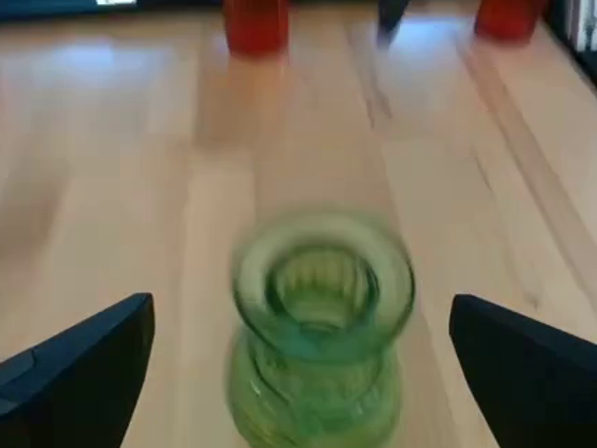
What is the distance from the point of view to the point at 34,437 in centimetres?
5.7

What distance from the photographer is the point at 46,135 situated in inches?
13.94

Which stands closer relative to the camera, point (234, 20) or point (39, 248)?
point (39, 248)

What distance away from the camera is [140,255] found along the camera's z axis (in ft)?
0.934

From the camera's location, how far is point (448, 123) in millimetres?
363

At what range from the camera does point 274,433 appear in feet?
0.697

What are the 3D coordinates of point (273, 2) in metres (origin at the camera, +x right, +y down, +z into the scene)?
(-0.022, -0.187, 0.383)

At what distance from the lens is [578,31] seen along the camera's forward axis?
0.421 metres

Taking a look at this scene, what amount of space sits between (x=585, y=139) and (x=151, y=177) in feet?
1.058

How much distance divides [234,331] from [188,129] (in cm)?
17.9

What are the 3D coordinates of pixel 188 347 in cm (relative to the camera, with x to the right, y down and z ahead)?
(-6.2, 7.0, 24.9)

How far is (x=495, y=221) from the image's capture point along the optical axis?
12.04 inches

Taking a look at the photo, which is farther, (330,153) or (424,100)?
(424,100)

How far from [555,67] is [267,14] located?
0.825 ft

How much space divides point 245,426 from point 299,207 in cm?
14.5

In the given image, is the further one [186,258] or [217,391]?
[186,258]

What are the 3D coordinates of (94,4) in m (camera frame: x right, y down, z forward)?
(-0.210, -0.225, 0.450)

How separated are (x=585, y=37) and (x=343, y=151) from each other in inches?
10.05

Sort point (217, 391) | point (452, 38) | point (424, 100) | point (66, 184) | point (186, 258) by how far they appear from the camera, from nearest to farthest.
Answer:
point (217, 391) < point (186, 258) < point (66, 184) < point (424, 100) < point (452, 38)

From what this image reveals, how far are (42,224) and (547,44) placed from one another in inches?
17.83

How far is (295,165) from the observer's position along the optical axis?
1.095 feet

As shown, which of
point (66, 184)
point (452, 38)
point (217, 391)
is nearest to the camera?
point (217, 391)

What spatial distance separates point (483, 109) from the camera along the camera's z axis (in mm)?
373
